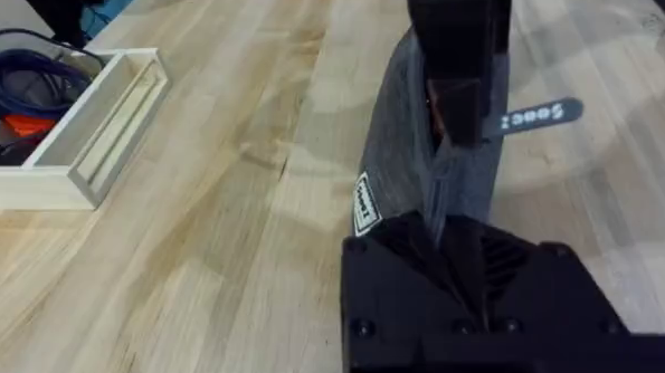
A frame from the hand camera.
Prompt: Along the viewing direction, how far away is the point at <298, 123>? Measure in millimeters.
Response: 381

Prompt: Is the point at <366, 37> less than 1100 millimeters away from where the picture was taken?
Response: Yes.

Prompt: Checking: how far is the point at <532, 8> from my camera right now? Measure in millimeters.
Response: 488

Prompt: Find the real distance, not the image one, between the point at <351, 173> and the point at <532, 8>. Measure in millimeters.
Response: 341

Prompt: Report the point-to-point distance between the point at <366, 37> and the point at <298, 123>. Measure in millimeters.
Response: 168

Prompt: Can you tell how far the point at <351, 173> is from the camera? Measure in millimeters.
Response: 330

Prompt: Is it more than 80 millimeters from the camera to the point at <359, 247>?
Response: Yes.

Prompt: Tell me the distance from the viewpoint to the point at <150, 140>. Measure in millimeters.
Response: 385

